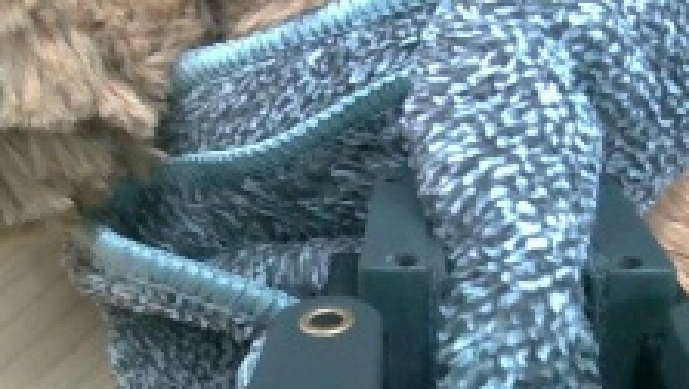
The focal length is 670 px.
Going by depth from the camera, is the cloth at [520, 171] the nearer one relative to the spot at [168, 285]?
Yes

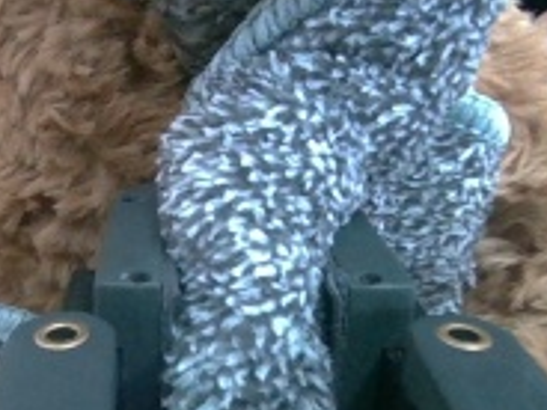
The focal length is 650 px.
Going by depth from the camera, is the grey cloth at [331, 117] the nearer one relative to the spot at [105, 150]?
Yes

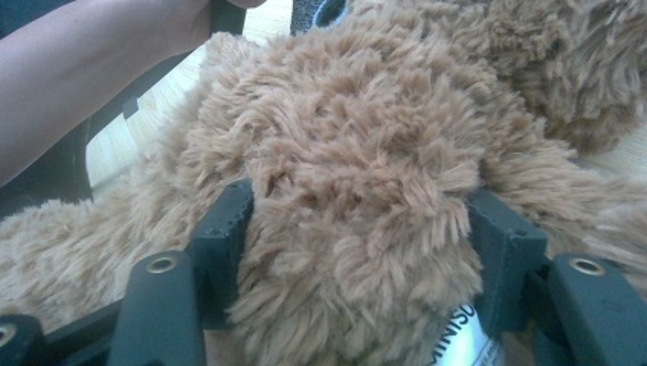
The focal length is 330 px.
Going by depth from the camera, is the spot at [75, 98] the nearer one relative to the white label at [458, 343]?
No

